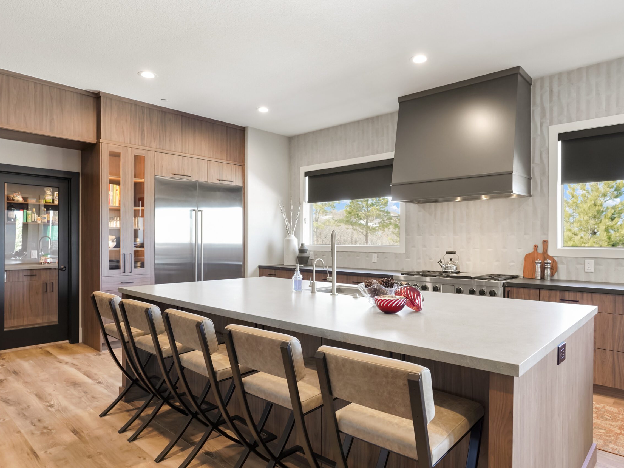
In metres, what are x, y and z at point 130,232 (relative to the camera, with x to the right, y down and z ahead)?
(-1.97, -0.01, 4.63)

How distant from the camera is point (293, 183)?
6.25 meters

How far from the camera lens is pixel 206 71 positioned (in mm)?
3842

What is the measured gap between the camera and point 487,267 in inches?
164

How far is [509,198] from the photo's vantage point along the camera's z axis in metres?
3.98

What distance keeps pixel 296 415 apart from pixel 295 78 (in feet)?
10.7

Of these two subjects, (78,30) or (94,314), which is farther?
(94,314)

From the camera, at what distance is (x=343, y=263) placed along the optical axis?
220 inches

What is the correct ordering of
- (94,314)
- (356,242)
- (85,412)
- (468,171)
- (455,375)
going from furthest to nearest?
1. (356,242)
2. (94,314)
3. (468,171)
4. (85,412)
5. (455,375)

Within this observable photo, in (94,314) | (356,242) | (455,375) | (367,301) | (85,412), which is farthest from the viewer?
(356,242)

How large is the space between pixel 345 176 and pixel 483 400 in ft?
14.0

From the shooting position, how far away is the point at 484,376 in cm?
153

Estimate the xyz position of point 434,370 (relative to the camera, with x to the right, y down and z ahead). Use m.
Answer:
(0.50, 0.56, 1.69)

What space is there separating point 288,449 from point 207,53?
3.01 meters

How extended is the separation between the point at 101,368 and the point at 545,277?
405cm

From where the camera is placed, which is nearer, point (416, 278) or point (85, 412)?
point (85, 412)

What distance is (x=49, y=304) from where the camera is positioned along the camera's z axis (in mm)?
4722

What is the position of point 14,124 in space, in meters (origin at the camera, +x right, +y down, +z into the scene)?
(-2.75, -1.02, 3.98)

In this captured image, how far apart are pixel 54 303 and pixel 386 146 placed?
418 centimetres

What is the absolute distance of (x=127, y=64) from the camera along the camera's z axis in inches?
146

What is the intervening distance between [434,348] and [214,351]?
941mm

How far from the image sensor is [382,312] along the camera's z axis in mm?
2043
